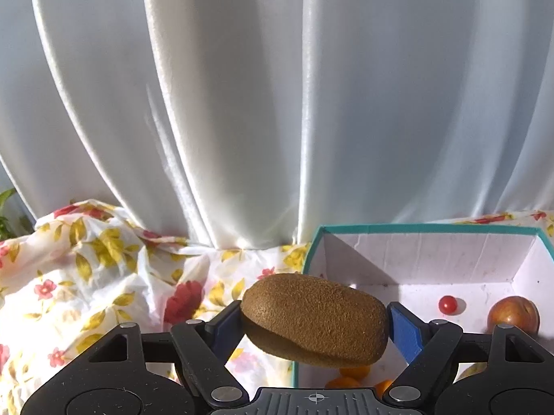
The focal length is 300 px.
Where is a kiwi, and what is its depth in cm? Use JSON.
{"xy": [314, 322], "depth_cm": 12.3}
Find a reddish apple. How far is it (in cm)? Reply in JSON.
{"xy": [513, 315], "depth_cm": 28.4}
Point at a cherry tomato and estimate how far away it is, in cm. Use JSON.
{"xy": [448, 304], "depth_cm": 34.5}
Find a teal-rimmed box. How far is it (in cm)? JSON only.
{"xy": [435, 229], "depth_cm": 33.1}
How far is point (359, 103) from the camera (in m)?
0.323
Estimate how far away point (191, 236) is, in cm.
47.9
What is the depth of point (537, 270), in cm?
31.0
